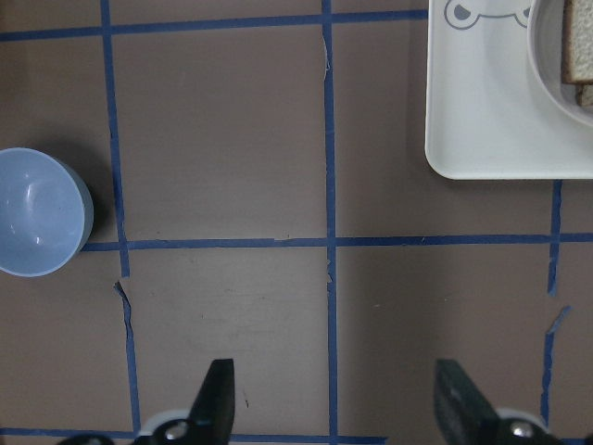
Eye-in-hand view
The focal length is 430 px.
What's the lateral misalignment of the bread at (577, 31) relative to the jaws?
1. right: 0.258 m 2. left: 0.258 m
1
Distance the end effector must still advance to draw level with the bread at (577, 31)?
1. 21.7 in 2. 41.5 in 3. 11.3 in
3
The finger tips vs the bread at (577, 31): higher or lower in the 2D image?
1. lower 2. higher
1
